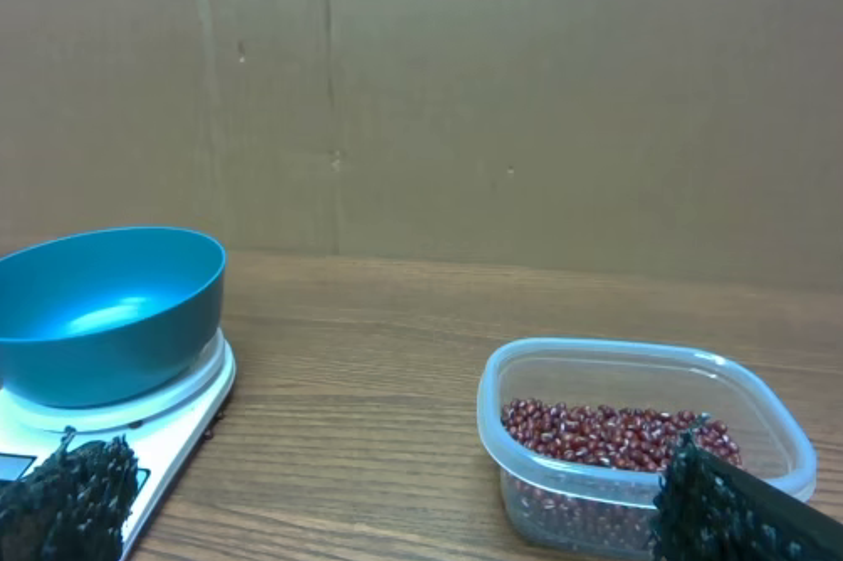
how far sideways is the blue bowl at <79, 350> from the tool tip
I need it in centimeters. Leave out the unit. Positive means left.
17.8
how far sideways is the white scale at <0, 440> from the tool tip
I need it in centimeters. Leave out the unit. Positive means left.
24.8
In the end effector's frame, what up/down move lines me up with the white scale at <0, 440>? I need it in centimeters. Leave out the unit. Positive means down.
16.2
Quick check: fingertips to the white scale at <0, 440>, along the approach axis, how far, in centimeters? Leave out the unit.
18.6
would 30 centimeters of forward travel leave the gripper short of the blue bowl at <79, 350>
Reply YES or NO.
NO
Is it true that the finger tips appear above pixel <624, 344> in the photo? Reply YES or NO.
NO
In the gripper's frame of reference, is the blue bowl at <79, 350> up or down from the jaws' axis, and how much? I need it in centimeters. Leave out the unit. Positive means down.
9.2
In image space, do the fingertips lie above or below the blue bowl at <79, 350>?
below
